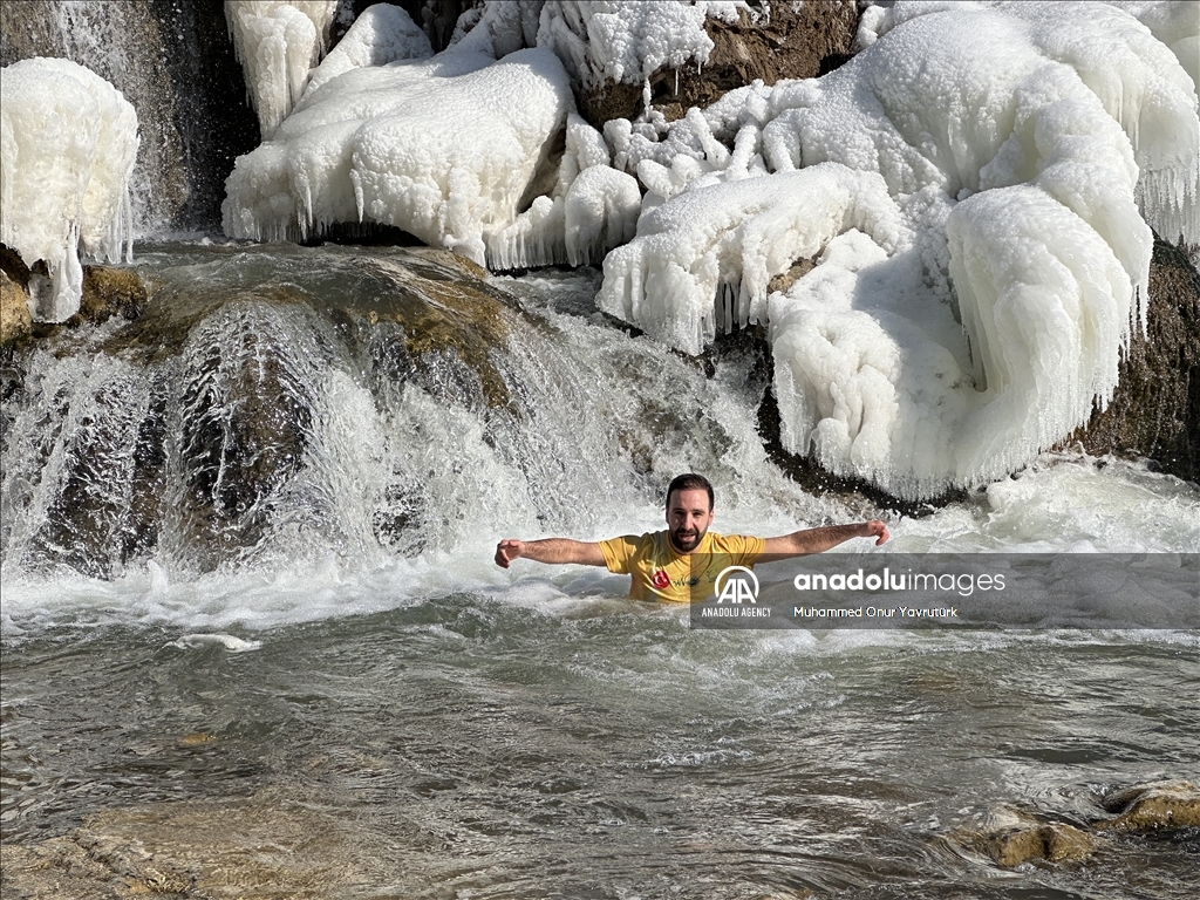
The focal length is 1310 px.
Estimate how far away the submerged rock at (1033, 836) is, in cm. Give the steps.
Edges: (950, 834), (1098, 846)
Real size ≈ 35.3 cm
Size in pixels = √((1098 - 950)² + (846 - 834)²) = 148 px
Distance = focal length × real size / size in pixels = 1310 × 35.3 / 148 = 312.5 cm
